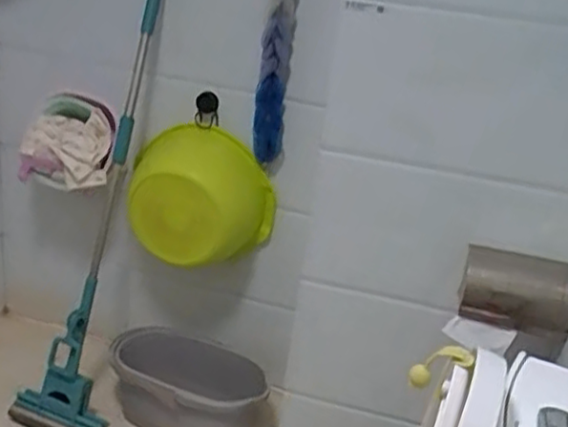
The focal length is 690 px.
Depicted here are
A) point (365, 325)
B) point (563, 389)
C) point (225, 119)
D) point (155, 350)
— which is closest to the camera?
point (563, 389)

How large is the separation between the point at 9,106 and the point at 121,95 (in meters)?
0.366

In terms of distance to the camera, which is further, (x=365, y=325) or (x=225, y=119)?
(x=225, y=119)

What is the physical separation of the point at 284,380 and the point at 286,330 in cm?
12.8

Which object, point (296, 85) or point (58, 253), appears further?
point (58, 253)

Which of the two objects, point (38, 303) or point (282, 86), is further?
point (38, 303)

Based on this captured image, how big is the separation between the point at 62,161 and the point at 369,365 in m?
0.930

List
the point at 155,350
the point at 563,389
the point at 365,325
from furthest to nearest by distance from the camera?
the point at 155,350, the point at 365,325, the point at 563,389

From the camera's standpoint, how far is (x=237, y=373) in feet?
6.113

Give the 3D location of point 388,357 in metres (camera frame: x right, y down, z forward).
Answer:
(0.234, 0.325, 1.544)

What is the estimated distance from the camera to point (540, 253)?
1.392 metres

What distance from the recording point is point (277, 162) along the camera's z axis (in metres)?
1.774

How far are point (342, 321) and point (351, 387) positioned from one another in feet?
0.512

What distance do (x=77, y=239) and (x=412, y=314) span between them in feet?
3.034

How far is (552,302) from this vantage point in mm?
1282

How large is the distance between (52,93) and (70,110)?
0.070 m

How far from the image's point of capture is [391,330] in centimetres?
152.1

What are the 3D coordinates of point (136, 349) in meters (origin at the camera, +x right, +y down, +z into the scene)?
(-0.429, 0.396, 2.016)

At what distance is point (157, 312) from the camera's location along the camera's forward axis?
201.4 centimetres

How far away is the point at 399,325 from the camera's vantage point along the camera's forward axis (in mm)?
1501

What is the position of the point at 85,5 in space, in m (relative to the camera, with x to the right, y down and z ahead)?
(-0.507, -0.531, 1.770)

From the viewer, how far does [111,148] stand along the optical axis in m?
1.769

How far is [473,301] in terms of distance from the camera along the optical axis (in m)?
1.313
